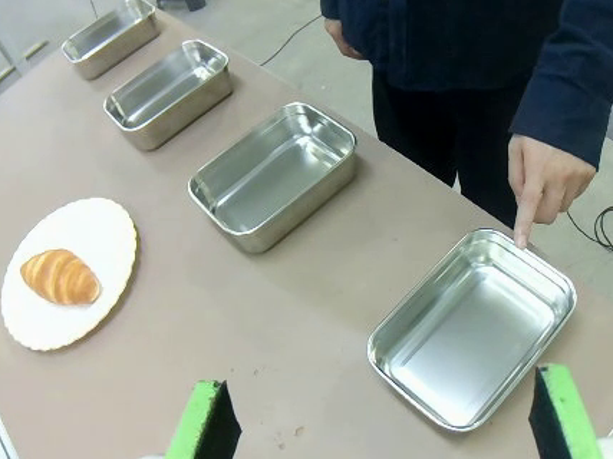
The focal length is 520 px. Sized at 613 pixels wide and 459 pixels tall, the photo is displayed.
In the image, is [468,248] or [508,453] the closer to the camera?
[508,453]

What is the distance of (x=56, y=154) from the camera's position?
2.610 ft

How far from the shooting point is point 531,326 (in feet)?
1.546

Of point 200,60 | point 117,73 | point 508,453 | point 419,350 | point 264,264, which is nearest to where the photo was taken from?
point 508,453

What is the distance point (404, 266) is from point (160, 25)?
0.708 metres

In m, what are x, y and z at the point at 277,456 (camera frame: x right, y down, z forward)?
(-0.031, 0.212, 0.454)

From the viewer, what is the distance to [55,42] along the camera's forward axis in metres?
2.671

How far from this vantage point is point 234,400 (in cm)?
49.6

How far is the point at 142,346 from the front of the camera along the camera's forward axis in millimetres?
554

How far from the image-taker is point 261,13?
2516 mm

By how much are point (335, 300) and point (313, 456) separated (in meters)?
0.164

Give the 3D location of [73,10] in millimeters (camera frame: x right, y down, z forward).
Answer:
(-1493, -1394, 2871)

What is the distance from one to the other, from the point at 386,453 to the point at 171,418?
223mm

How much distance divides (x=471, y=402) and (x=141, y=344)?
359 mm

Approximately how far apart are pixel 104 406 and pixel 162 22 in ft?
2.389

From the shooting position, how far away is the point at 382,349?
47.4cm

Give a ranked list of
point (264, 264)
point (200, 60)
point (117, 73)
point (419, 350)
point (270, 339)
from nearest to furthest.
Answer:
point (419, 350) < point (270, 339) < point (264, 264) < point (200, 60) < point (117, 73)

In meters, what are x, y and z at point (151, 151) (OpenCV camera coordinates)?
(-0.229, -0.116, 0.737)

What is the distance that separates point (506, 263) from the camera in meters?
0.489

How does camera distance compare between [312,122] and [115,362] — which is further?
[312,122]

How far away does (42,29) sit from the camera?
284.4 cm

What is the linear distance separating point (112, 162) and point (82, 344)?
292 mm
